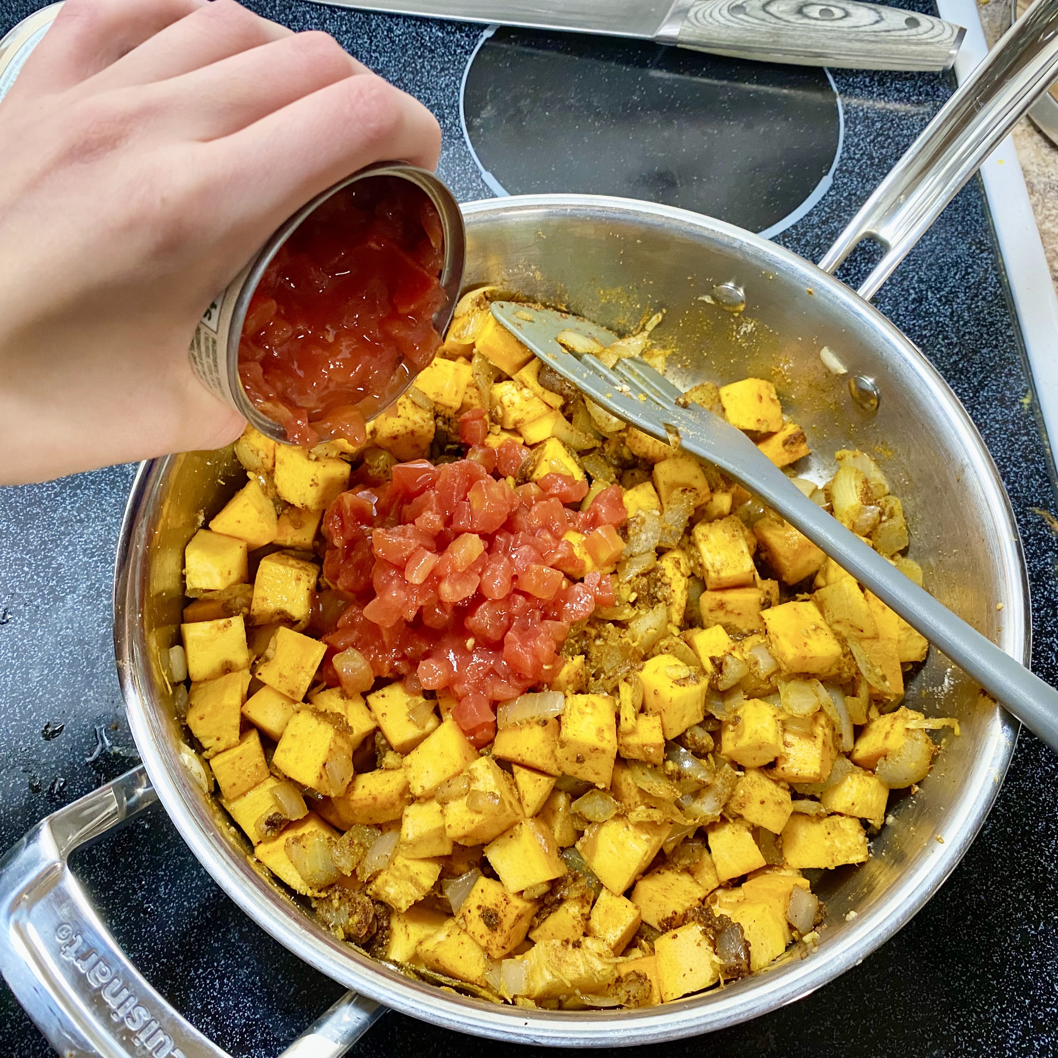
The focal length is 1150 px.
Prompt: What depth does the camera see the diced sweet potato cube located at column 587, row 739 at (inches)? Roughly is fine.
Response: 14 inches.

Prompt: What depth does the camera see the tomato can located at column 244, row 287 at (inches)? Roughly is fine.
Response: 11 inches.

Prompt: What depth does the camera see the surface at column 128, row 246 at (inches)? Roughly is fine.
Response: 10 inches.

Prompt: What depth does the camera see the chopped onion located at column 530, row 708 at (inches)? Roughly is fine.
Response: 14 inches.

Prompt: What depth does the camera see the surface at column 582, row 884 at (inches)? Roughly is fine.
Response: 14 inches.

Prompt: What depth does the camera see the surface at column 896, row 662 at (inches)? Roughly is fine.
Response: 15 inches.

